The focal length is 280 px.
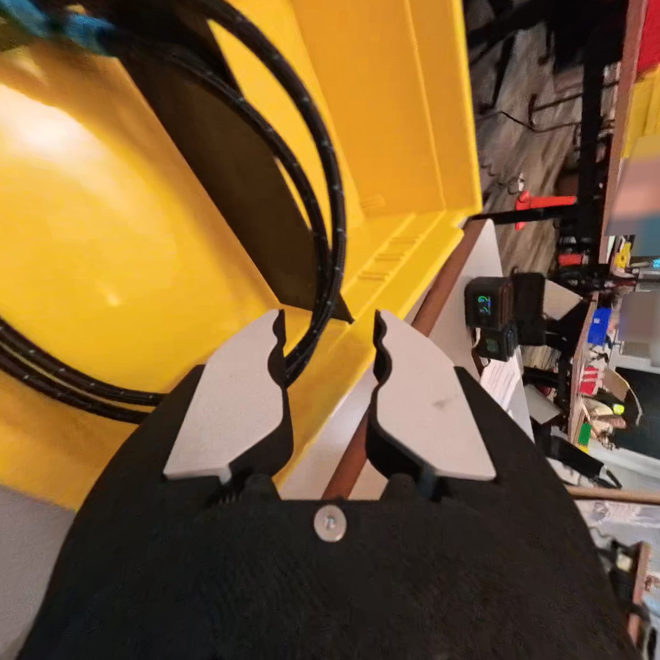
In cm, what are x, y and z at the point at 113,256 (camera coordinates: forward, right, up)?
(14.7, -11.5, 3.9)

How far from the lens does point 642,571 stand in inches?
59.59

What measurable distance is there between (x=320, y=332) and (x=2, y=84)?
166 mm

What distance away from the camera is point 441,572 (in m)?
0.044

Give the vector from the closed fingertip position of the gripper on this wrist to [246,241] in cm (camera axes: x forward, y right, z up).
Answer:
(3.9, -5.5, 5.1)

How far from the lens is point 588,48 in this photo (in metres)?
0.976

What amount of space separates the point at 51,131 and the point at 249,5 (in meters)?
0.143

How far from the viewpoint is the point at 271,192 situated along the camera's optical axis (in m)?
0.135

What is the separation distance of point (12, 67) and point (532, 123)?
11.924 ft

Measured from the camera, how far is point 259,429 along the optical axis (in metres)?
0.071

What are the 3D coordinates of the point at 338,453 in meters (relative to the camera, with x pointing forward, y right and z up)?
(0.307, 0.009, -0.136)

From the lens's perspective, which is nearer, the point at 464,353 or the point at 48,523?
the point at 48,523

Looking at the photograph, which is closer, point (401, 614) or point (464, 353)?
point (401, 614)

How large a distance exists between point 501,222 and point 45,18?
235.4cm

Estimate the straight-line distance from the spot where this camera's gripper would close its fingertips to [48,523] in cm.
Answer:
18.7

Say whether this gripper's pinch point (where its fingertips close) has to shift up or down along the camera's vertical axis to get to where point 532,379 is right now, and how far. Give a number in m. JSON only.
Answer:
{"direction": "down", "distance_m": 0.626}

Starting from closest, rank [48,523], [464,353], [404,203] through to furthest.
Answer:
[48,523] → [404,203] → [464,353]

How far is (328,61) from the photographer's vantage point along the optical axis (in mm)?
199

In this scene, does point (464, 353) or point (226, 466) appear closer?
point (226, 466)

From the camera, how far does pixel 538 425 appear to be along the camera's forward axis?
131.68 inches

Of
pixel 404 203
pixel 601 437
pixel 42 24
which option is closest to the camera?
pixel 42 24

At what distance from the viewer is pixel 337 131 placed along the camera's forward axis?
23.1 cm

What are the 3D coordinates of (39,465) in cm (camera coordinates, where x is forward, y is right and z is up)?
(10.5, -11.0, -5.1)

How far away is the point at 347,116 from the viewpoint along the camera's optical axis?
0.219m

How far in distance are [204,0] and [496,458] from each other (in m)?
0.158

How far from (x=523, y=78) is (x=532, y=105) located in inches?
14.25

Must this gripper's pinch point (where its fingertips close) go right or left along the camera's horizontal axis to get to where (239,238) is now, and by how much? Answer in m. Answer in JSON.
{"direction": "left", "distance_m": 0.061}
